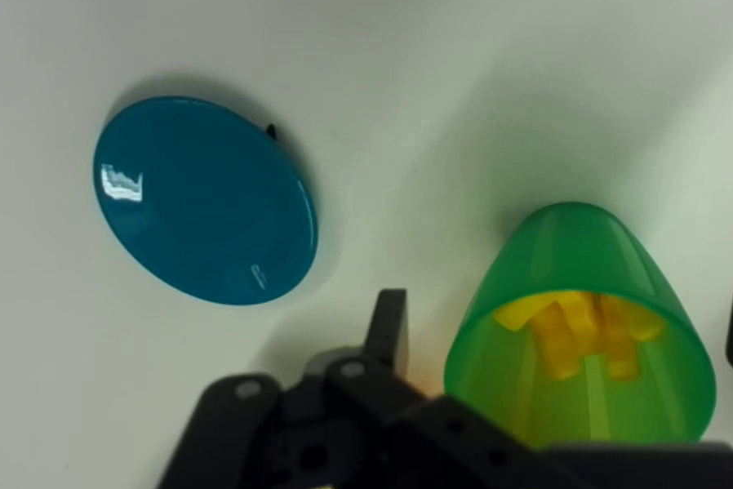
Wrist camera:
Can I get the width of the teal lid?
Options: 15.0 centimeters | 4.1 centimeters | 9.7 centimeters | 6.3 centimeters
Answer:
9.7 centimeters
Is the green cup nearer to the camera than the teal lid, or the other way round?
Options: the green cup | the teal lid
Answer:
the green cup
